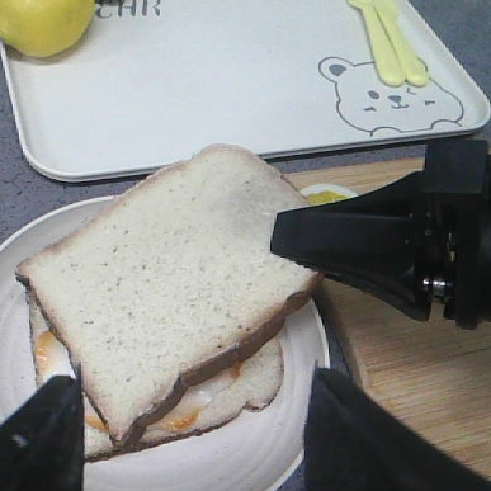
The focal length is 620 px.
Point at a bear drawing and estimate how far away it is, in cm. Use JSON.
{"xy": [373, 107], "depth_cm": 50.6}
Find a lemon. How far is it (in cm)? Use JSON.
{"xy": [41, 22], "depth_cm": 44.0}
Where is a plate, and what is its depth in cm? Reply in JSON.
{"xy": [187, 485], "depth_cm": 31.1}
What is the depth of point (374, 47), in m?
0.542
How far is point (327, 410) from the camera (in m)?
0.105
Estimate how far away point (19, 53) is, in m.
0.477
